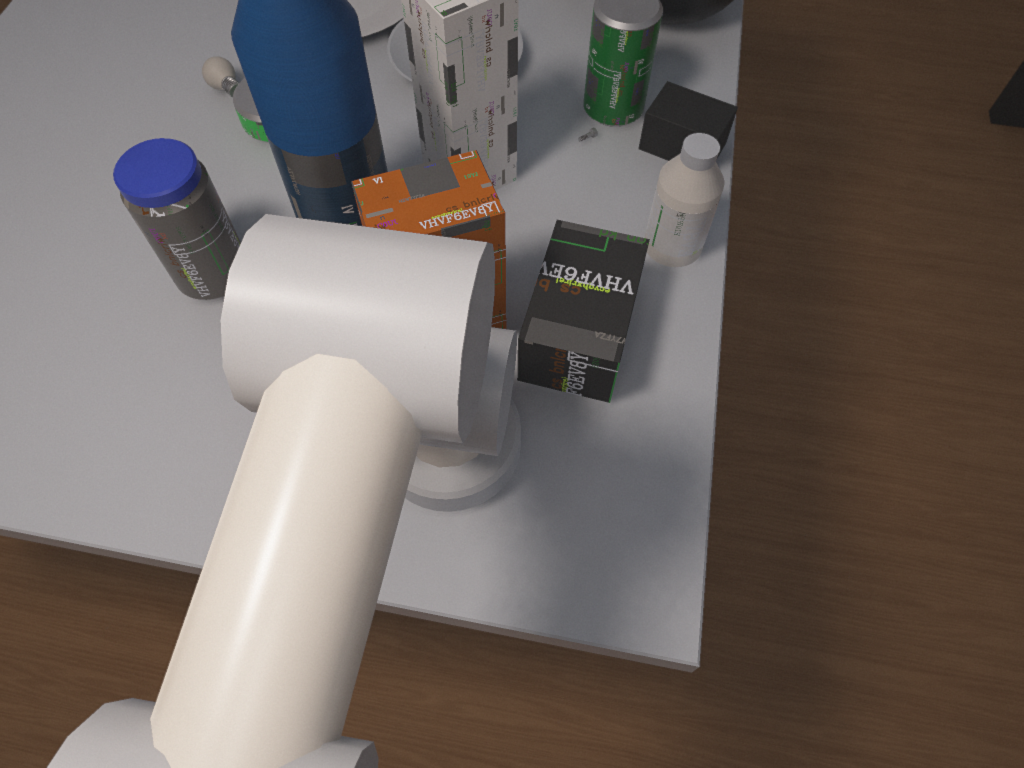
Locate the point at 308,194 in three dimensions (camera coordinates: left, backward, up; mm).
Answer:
(164, -610, 153)

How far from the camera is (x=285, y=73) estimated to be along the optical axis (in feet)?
1.66

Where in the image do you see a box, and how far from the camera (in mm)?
(581, 310), 608 mm

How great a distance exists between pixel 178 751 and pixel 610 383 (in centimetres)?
43.1

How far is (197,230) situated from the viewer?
24.35 inches

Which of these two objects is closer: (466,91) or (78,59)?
(466,91)

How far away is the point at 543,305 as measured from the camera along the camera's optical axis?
24.05 inches

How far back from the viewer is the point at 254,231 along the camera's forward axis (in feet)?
1.01

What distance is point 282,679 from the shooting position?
25.8 cm

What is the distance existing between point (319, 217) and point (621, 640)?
0.41m

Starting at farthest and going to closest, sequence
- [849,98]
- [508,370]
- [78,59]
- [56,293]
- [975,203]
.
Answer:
[849,98]
[975,203]
[78,59]
[56,293]
[508,370]

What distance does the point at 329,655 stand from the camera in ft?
0.88

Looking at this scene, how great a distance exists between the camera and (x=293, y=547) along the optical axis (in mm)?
270

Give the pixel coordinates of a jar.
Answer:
[179,214]

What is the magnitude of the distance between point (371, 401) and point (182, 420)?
409mm

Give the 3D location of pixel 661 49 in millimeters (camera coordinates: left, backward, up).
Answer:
(-172, -869, 385)

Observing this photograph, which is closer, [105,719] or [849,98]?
[105,719]

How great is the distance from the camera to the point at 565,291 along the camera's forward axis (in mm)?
618

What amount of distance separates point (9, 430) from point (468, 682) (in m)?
0.85
